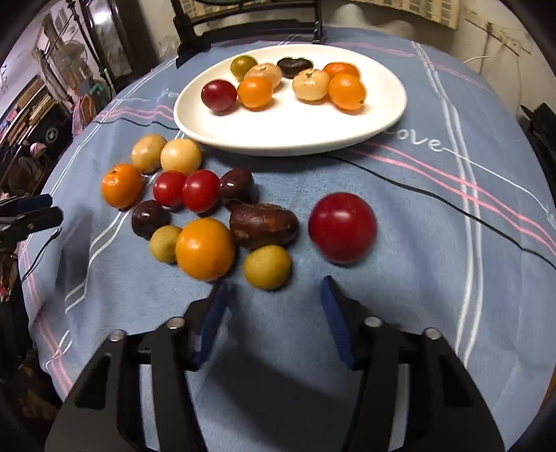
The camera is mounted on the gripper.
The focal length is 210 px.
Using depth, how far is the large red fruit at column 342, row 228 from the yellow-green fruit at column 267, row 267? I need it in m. approx 0.04 m
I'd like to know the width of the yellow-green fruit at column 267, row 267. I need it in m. 0.03 m wide.
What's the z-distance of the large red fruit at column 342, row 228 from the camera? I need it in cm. Around 10 cm.
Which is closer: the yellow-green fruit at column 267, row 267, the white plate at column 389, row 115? It looks like the yellow-green fruit is nearer.
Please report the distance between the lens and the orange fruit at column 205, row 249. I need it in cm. 11 cm or so.
